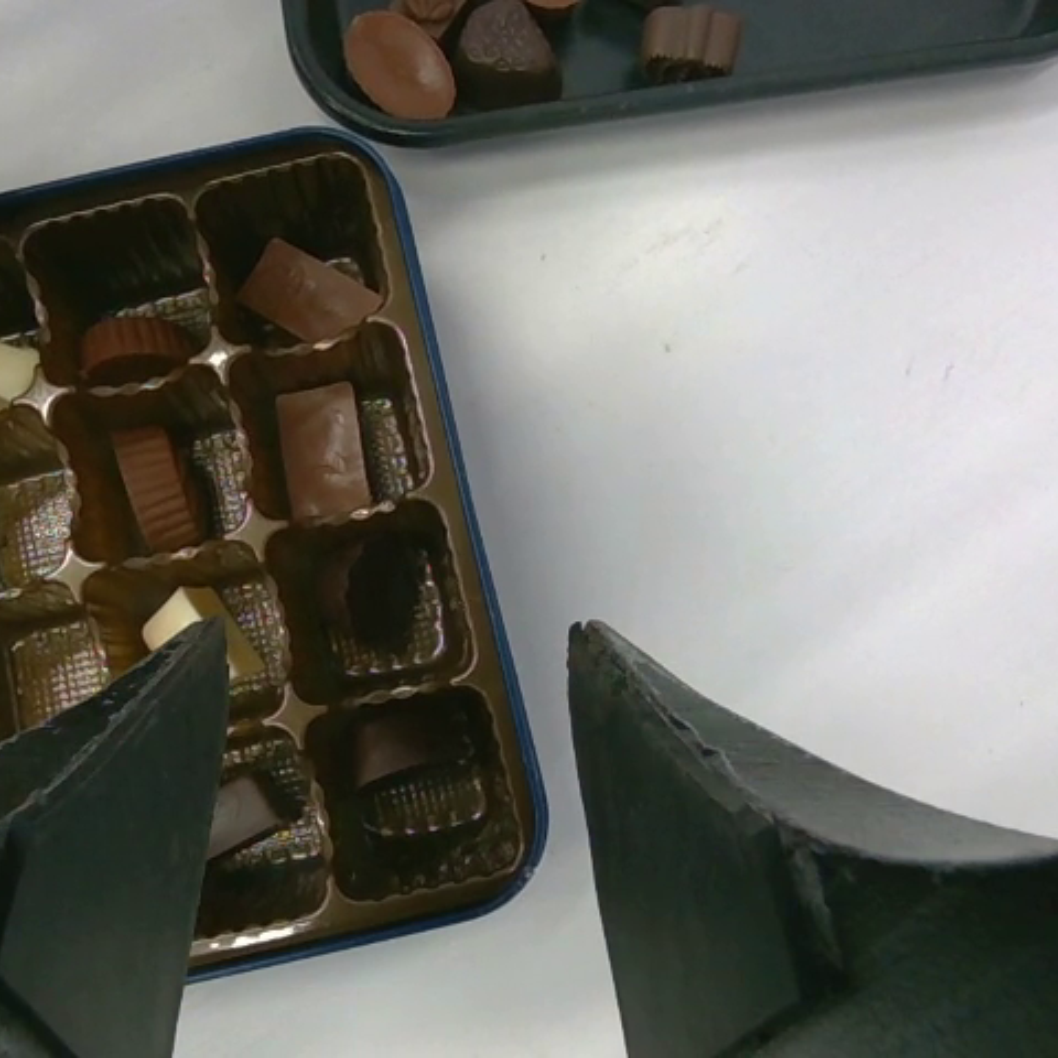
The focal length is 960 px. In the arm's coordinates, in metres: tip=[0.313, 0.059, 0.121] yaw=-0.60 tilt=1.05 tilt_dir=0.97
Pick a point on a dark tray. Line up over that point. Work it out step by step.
Dark tray: at (821, 42)
Spot straight below the gripper: (398, 657)
Gap right in the image: about 0.127 m
Gap up in the image: about 0.183 m
Image right, in the arm's axes = (cos(yaw), sin(yaw)) = (cos(-0.60), sin(-0.60)) = (0.825, -0.565)
Image up, in the arm's axes = (-sin(yaw), cos(yaw)) = (0.565, 0.825)
Move = gap right * image right + gap up * image up = 0.127 * (0.825, -0.565) + 0.183 * (0.565, 0.825) = (0.208, 0.079) m
Target = tip + move = (0.313, 0.059) + (0.208, 0.079) = (0.521, 0.138) m
Distance to move = sqrt(0.208^2 + 0.079^2) = 0.222 m
Lined up before moving (within 0.02 m)? 0.222 >= 0.02, so no
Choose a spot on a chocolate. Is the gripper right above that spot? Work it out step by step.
Chocolate: at (296, 287)
Spot straight below the gripper: (398, 657)
Gap right in the image: about -0.027 m
Gap up in the image: about 0.096 m
Image right, in the arm's axes = (cos(yaw), sin(yaw)) = (cos(-0.60), sin(-0.60)) = (0.825, -0.565)
Image up, in the arm's axes = (-sin(yaw), cos(yaw)) = (0.565, 0.825)
Move = gap right * image right + gap up * image up = -0.027 * (0.825, -0.565) + 0.096 * (0.565, 0.825) = (0.032, 0.094) m
Target = tip + move = (0.313, 0.059) + (0.032, 0.094) = (0.345, 0.153) m
Distance to move = sqrt(0.032^2 + 0.094^2) = 0.099 m
Lined up (within 0.02 m)? 0.099 >= 0.02, so no
